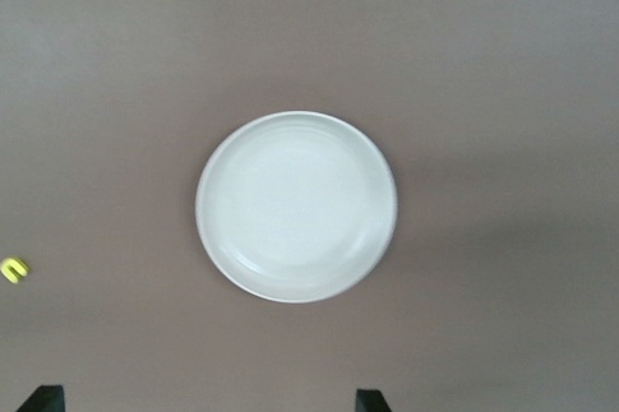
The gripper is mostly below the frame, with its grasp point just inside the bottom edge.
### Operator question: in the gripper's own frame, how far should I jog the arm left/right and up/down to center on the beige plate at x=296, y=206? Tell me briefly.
It's 66 mm to the right and 33 mm up.

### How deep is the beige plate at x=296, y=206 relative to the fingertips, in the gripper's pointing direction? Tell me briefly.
Roughly 356 mm.

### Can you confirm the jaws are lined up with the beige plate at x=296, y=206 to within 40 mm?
nope

